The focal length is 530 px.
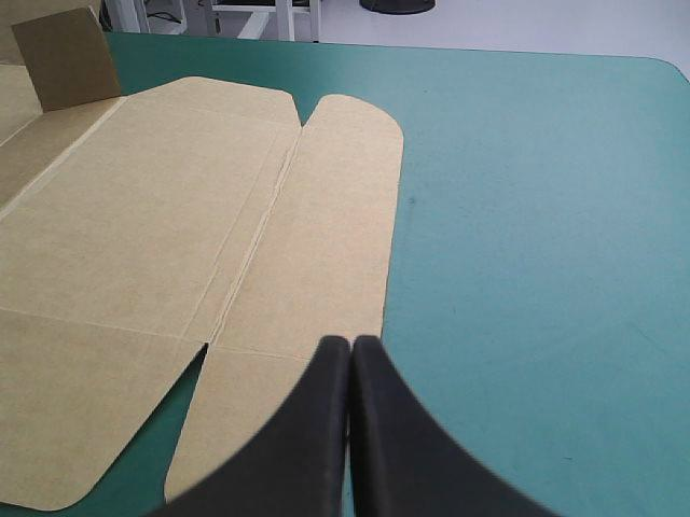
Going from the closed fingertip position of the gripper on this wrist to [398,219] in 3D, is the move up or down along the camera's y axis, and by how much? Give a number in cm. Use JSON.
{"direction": "up", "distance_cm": 4.3}

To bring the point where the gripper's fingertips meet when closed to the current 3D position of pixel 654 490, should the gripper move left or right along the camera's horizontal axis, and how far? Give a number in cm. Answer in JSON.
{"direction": "right", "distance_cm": 14.9}

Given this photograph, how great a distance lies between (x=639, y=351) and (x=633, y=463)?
0.078 meters

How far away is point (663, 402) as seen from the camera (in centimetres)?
29.8

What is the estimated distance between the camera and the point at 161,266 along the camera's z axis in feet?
1.228

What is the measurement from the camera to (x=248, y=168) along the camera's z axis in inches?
18.73

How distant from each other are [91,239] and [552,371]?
32.8cm

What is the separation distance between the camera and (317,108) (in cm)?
56.9

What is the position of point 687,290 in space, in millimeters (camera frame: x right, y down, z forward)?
(234, 39, 366)

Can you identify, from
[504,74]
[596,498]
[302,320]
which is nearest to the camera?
[596,498]

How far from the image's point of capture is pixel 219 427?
0.281 m

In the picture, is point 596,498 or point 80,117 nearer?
point 596,498

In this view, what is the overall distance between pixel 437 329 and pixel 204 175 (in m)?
0.249

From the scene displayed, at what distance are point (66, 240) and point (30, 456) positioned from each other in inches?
6.83

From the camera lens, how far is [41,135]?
0.515 metres

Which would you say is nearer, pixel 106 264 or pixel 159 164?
pixel 106 264

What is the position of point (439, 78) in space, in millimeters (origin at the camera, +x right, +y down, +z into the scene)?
(113, -185, 634)

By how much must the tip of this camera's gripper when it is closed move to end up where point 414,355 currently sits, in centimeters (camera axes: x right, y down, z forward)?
(4.1, 4.1, 19.7)

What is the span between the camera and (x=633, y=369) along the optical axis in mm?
315

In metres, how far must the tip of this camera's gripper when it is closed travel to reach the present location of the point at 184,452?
0.185

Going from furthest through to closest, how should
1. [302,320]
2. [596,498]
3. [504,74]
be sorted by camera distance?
[504,74], [302,320], [596,498]

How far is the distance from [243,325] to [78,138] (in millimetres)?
300

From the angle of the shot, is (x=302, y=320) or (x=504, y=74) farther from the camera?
(x=504, y=74)

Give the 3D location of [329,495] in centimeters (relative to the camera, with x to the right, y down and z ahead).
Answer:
(-0.2, 3.1, 6.3)

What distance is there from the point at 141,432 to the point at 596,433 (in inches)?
9.36

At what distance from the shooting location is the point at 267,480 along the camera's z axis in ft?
0.217

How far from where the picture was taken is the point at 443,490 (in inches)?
2.54
